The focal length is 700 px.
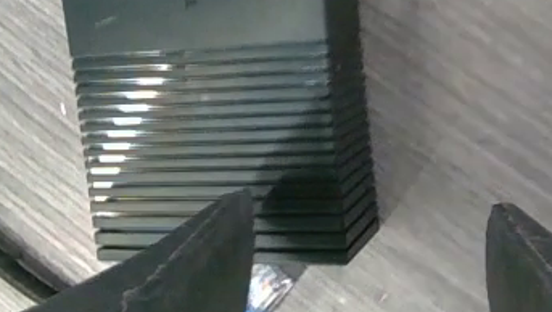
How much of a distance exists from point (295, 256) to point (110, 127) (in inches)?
2.12

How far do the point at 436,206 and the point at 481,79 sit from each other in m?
0.03

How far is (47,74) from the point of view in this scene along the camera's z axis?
8.19 inches

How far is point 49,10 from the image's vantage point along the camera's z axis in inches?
7.99

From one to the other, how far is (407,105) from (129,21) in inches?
2.69

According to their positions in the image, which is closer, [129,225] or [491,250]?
[491,250]

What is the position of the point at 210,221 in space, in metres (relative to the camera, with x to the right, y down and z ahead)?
(-0.011, 0.012, 0.128)

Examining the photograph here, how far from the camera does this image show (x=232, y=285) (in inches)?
5.27

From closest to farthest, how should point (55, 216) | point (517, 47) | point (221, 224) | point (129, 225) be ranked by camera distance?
point (221, 224) < point (517, 47) < point (129, 225) < point (55, 216)

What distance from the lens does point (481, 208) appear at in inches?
6.65

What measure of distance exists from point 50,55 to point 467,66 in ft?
0.39

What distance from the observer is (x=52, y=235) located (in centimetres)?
22.0

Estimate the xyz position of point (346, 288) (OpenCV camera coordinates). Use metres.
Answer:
(0.020, 0.036, 0.188)

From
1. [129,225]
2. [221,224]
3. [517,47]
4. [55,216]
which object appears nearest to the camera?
[221,224]

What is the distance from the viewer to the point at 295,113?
0.15m

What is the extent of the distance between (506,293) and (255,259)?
66 mm

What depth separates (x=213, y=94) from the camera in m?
0.16

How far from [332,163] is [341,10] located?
1.39 inches

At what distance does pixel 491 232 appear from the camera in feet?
0.44

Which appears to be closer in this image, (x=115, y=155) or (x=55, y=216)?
(x=115, y=155)

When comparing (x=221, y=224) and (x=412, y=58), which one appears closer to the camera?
(x=221, y=224)

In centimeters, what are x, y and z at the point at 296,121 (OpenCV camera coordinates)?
(0.5, -0.8, 15.5)

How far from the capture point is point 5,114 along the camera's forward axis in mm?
217
